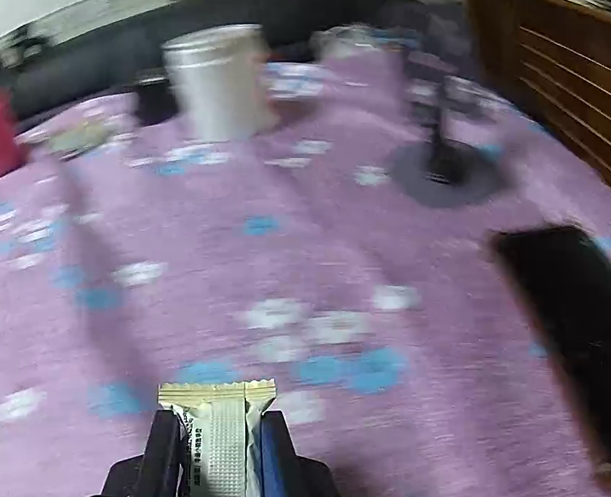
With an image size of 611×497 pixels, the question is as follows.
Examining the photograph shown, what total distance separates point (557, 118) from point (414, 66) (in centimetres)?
94.5

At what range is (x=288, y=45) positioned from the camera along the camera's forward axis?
1.368 meters

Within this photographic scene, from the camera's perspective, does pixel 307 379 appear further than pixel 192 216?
No

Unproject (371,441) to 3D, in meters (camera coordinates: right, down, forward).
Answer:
(0.029, 0.076, 0.167)

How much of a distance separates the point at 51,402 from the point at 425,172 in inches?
11.45

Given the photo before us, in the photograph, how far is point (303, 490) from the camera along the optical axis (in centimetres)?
7.8

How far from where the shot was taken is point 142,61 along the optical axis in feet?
4.279

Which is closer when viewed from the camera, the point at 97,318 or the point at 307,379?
the point at 307,379

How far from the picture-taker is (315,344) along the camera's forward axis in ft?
0.697

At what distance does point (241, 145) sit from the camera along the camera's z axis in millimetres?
410

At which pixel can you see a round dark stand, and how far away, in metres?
(440,178), 0.313 metres

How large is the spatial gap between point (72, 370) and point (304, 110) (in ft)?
1.146

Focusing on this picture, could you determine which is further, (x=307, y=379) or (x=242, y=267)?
(x=242, y=267)

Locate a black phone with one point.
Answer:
(594, 352)

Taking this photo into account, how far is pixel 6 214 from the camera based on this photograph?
15.33 inches

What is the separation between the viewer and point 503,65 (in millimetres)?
1239

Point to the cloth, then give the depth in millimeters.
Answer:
[75,358], 219 millimeters

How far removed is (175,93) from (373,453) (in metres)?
0.493

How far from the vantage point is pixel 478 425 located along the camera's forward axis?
6.54 inches

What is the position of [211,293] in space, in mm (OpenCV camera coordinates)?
(-54, 26, 251)
